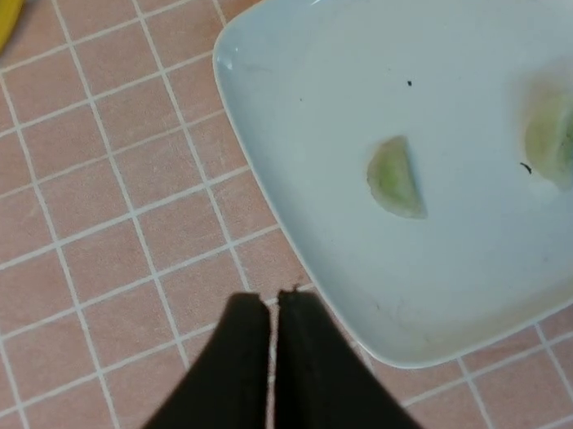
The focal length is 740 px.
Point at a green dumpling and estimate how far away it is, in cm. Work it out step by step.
Location: (388, 175)
Opposite edges: (382, 143), (401, 216)
Size in the image = √((401 - 382)² + (216 - 143)²) = 75 px
True size ≈ 4.4 cm
Distance from the camera = focal length · true size / size in the image = 740 · 4.4 / 75 = 43.4 cm
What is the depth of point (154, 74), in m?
0.458
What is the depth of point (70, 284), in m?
0.430
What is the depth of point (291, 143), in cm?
43.8
